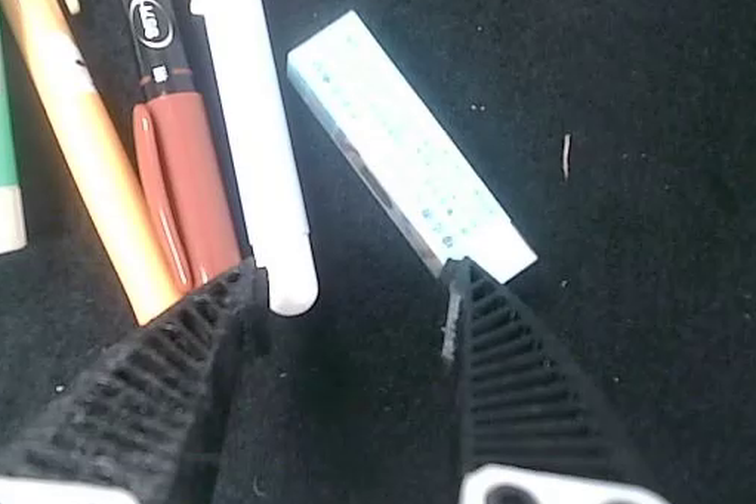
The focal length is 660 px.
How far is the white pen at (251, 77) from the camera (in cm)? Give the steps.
True span ~ 1.3 cm
Endpoints: (217, 84), (276, 72)
Span in pixels = sqrt((276 - 217)**2 + (84 - 72)**2) = 60 px
Distance = focal length * true span / span in pixels = 660 * 1.3 / 60 = 14.3 cm
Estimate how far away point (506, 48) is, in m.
0.158
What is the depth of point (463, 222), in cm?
14.2
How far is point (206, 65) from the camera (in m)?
0.155
